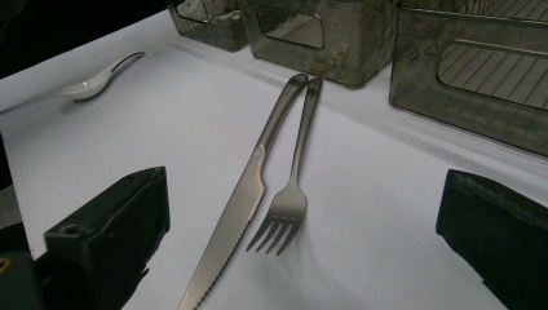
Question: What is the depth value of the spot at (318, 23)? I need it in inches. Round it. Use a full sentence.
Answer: From the lens, the spot at (318, 23) is about 10 inches away.

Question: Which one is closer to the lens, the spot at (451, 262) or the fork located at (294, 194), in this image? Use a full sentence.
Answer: Comparing the spot at (451, 262) and the fork located at (294, 194), the smaller distance from the camera belongs to the spot at (451, 262).

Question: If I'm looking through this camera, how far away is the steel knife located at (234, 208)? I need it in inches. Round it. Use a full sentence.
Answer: Looking through the camera, the steel knife located at (234, 208) is about 7 inches away.

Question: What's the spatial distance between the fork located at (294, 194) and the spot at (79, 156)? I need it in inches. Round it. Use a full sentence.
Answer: In the real scene, the fork located at (294, 194) and the spot at (79, 156) are separated by 8 inches, point to point.

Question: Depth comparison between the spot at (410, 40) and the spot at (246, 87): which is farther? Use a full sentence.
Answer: Comparing the spot at (246, 87) and the spot at (410, 40), the more distant object is the spot at (246, 87).

